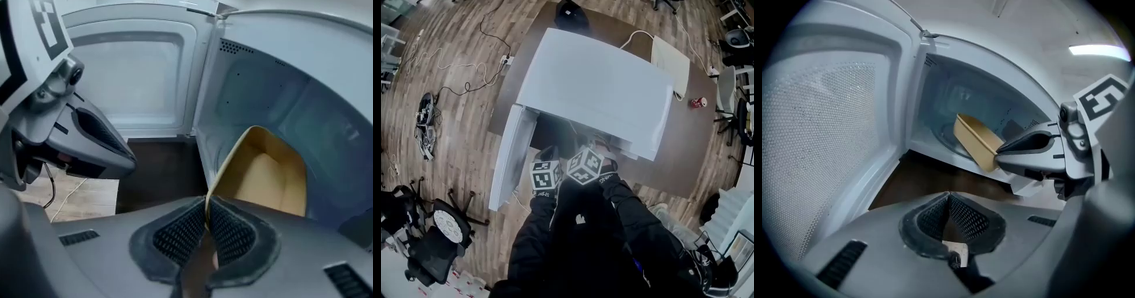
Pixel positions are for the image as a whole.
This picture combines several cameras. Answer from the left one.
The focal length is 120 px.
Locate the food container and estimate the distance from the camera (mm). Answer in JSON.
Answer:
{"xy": [271, 173], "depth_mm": 162}

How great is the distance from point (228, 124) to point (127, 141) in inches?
9.49

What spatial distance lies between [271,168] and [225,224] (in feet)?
0.443

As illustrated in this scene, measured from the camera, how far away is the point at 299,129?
22.4 cm

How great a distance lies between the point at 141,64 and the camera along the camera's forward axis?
163 mm

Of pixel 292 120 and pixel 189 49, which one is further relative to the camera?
pixel 292 120

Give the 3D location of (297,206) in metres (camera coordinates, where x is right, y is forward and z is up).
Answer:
(0.149, 0.121, -0.086)

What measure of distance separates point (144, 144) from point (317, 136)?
1.317 feet

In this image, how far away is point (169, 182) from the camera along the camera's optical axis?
0.232 m

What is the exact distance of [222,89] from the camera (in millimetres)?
195

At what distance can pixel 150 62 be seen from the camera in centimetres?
16.2

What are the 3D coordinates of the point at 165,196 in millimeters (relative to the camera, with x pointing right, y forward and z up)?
(-39, 214, -84)

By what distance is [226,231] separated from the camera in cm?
8.2

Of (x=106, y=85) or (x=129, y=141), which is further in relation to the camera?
(x=129, y=141)

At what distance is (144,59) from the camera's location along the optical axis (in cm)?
15.8

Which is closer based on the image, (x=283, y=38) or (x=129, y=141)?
(x=283, y=38)

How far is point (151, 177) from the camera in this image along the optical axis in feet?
0.773

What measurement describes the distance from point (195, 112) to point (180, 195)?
0.162 m
